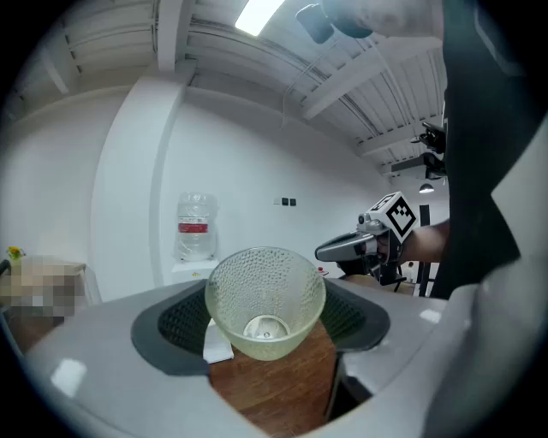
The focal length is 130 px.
**Along the viewing direction, how far away is the surface at column 182, row 210? Measure in cm. Format: JSON**
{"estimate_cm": 73.1}

**How much more remote from the camera is the surface at column 168, row 152 than the surface at column 195, row 225? Measure in cm. Format: JSON**
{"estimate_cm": 25.4}

**So which is further, the surface at column 195, row 242 or the surface at column 212, row 232? Format: JSON**
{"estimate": "surface at column 212, row 232"}

**distance from camera to the surface at column 208, row 249? Measure in cm. Format: JSON**
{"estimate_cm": 83.8}

**Guess how far the surface at column 177, row 250 is from the lens. Measure in cm. Format: JSON**
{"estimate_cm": 70.5}

